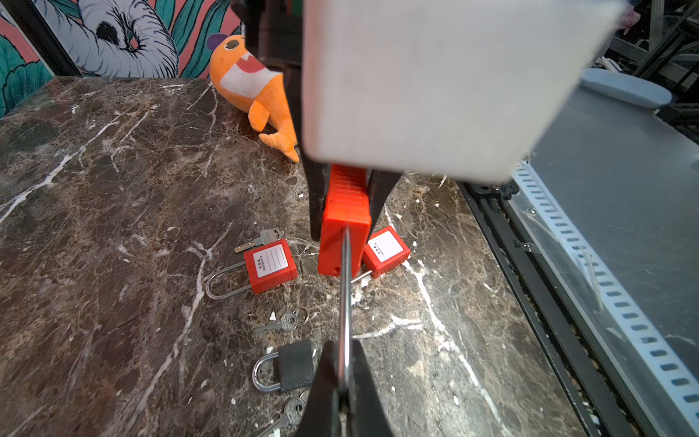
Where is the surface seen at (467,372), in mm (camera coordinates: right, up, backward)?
(105, -128, -228)

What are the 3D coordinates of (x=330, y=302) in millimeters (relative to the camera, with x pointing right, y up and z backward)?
(-20, -79, -253)

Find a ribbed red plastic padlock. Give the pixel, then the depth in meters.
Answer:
(344, 213), 0.106 meters

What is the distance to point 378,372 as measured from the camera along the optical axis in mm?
221

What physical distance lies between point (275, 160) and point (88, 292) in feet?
0.816

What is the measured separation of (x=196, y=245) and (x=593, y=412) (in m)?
0.406

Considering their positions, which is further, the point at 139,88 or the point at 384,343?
the point at 139,88

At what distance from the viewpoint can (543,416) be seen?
0.704 feet

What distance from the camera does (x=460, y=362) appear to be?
9.12 inches

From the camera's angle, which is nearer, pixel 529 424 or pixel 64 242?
pixel 529 424

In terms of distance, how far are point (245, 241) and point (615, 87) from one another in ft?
2.636

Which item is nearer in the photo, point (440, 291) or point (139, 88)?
point (440, 291)

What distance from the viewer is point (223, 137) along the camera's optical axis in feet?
1.287

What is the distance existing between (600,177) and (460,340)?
36.8 cm

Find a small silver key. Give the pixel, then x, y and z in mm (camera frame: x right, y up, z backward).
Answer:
(283, 323), at (-63, -93, -236)

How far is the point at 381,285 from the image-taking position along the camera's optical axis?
0.881ft

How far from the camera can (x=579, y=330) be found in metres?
0.259

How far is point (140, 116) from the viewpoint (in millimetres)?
407

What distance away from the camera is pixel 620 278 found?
294 mm
